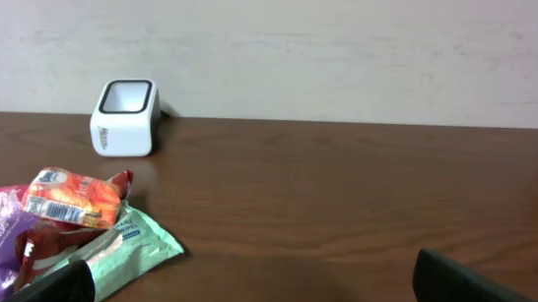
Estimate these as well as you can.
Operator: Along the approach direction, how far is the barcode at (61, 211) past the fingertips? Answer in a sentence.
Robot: Along where the gripper points, the separation between its tips and the barcode at (61, 211) is 14.7 cm.
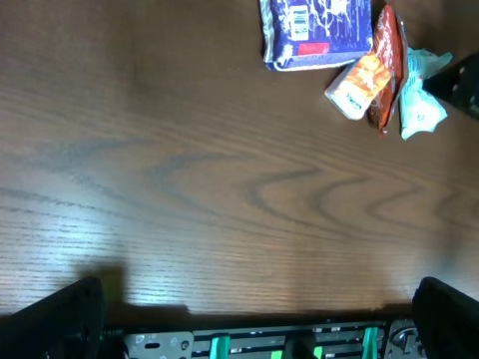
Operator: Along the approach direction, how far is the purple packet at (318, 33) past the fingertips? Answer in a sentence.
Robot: Along where the gripper points, the separation between its tips and the purple packet at (318, 33) is 31.2 cm.
